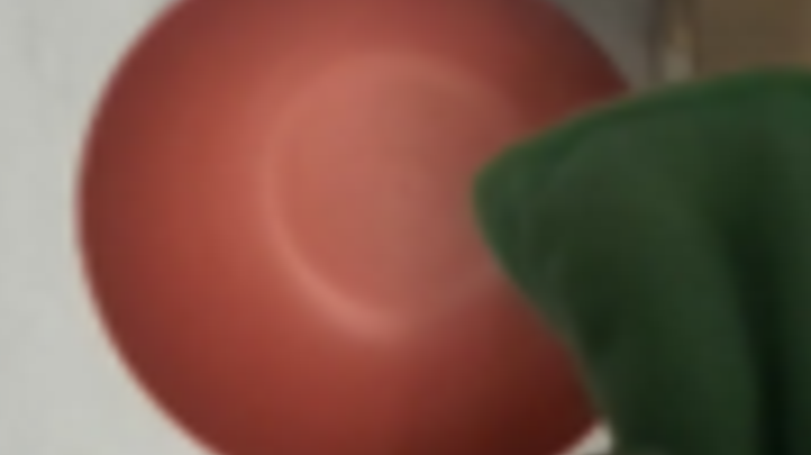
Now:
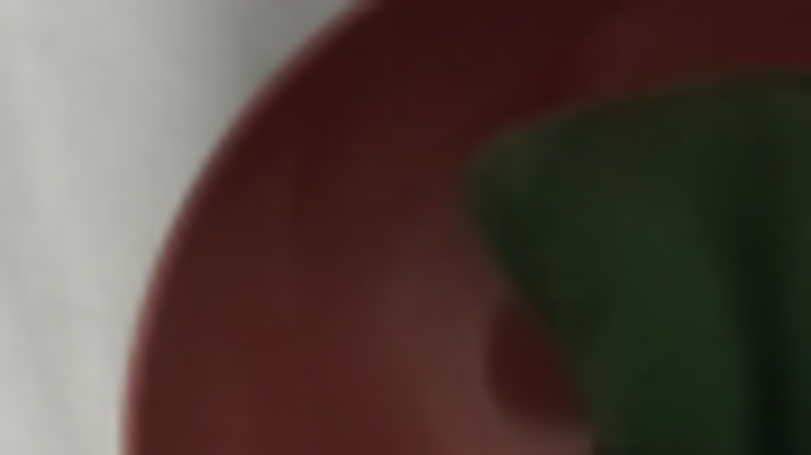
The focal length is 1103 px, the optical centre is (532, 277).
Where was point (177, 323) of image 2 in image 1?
[118, 106]
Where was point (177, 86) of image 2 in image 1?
out of view
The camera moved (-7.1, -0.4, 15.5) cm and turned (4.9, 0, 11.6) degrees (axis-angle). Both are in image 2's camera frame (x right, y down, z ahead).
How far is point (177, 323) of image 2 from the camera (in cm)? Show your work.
In image 1: (118, 106)
Lens distortion: small
Without the rotation = (118, 106) rotated by (-4.9, 0, -11.6) degrees = (104, 287)
Shift in x = 104 − 177 = -73 px
Pixels from centre = 104 − 532 = -428 px
Depth = (focal length × move right − pixels from centre × move ahead) / shift = (1103 × (-7.1) − (-428) × 15.5) / (-73) = (-7831.3 − (-6634)) / (-73) = -1197.3 / (-73) = 16.4 cm
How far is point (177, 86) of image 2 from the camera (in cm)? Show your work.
In image 1: out of view, so can't triangulate
Depth by eye ≈ 20.7 cm
